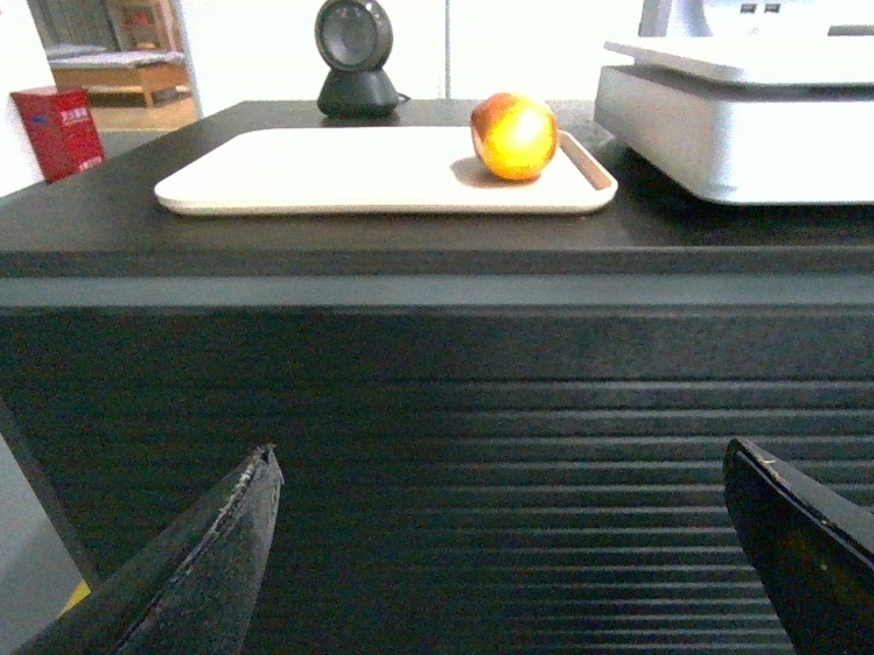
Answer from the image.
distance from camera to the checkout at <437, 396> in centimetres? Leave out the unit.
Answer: 34.4
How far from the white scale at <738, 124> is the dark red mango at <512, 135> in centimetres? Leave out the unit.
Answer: 14.3
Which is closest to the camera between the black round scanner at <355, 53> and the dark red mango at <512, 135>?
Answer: dark red mango
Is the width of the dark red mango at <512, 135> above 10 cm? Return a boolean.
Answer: False
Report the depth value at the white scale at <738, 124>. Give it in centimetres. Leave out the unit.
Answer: 29.6
